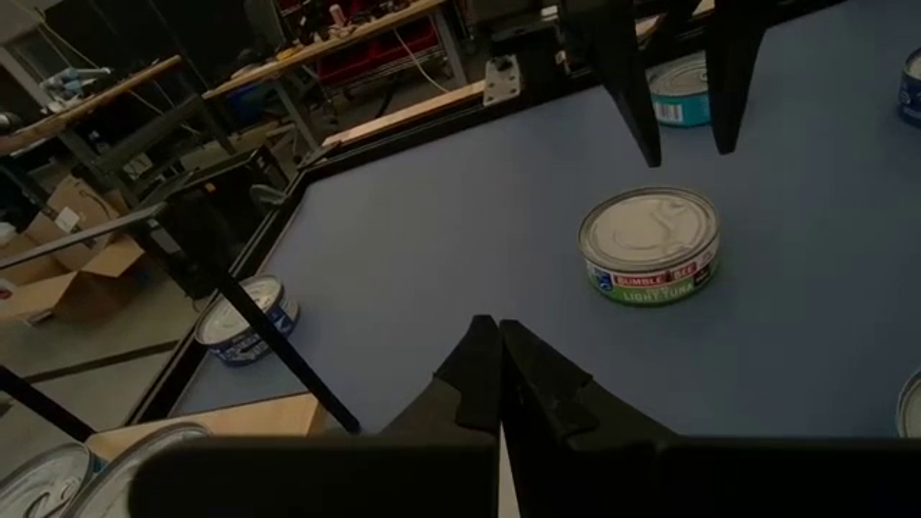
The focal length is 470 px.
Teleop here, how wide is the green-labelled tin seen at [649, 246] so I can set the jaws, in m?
0.082

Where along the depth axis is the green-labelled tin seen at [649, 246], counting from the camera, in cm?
28.9

